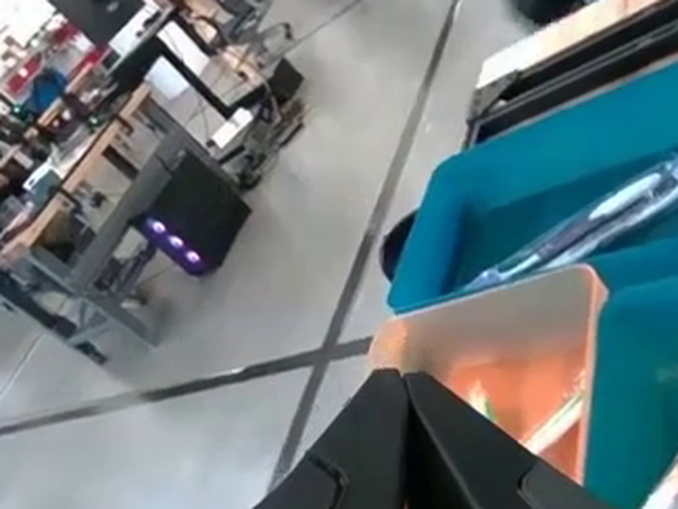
From where the picture was taken, pixel (207, 82) is about 5215 mm away.
Looking at pixel (676, 286) and pixel (226, 99), what sits nearer the lens is pixel (676, 286).
Taking pixel (676, 409) as the reference, pixel (620, 182) is farther away by 171 mm.
Pixel (92, 301) appears at a camera distance of 3406 mm.
The camera sees pixel (489, 445) at a depth of 75 mm.
Pixel (676, 409) and pixel (676, 286) are 72 mm apart.
